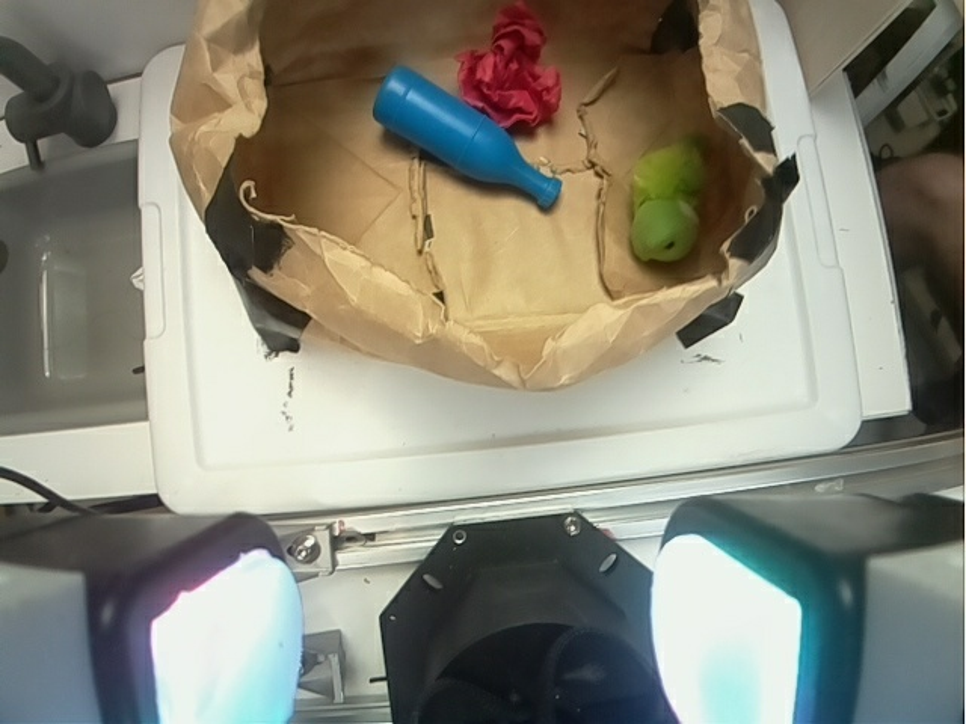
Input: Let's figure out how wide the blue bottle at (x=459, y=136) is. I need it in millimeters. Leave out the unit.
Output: 32
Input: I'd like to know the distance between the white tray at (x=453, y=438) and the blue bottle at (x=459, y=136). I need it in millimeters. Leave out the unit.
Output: 165
